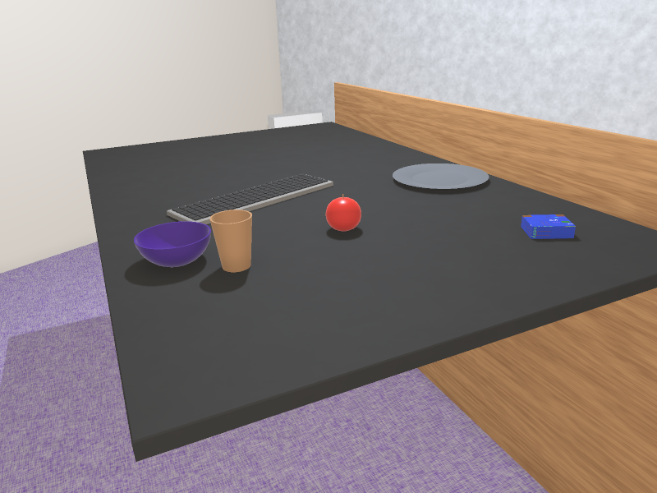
The keyboard at (250, 198) lies at roughly 133 centimetres from the camera.
In camera coordinates, the bowl at (172, 239) has a depth of 108 centimetres.
The camera sees the box at (548, 227) at a depth of 106 centimetres.
The estimated depth of the plate at (440, 176) from the camera is 150 centimetres.
Compared with the point at (175, 338), the point at (311, 232) is farther from the lens by 37 centimetres.
